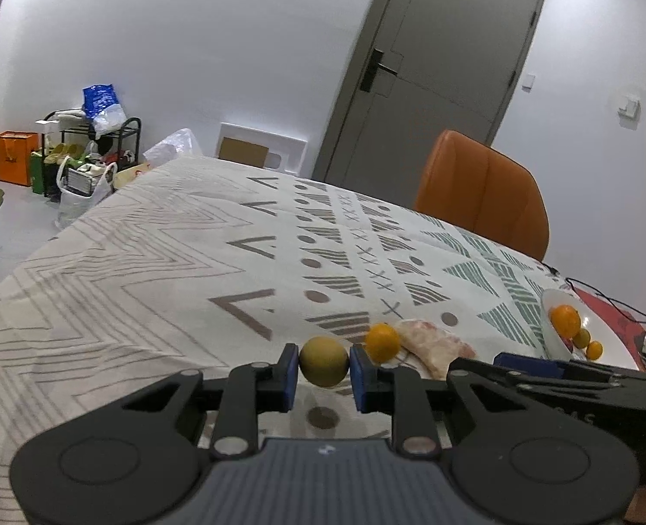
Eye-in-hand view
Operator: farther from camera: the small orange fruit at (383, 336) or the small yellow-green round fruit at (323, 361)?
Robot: the small orange fruit
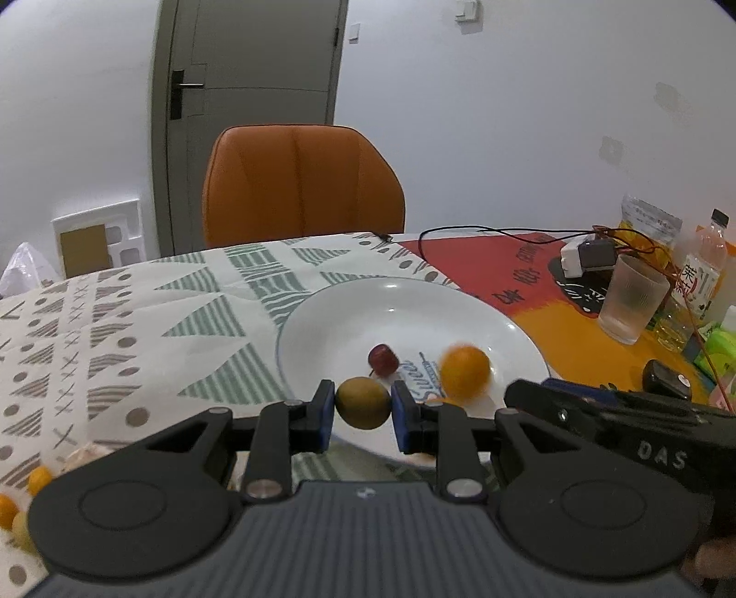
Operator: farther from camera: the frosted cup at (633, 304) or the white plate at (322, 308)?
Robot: the frosted cup
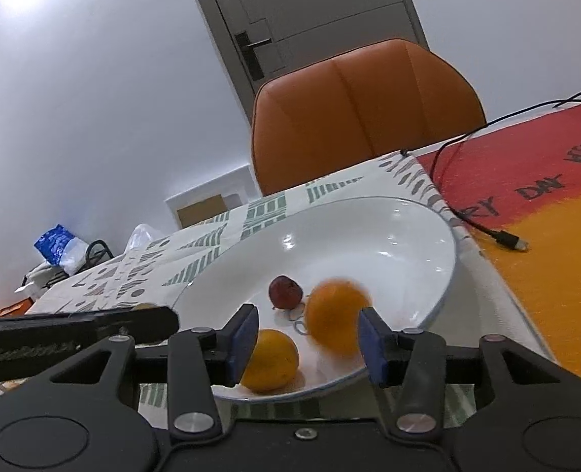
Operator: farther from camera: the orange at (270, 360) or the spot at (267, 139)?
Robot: the spot at (267, 139)
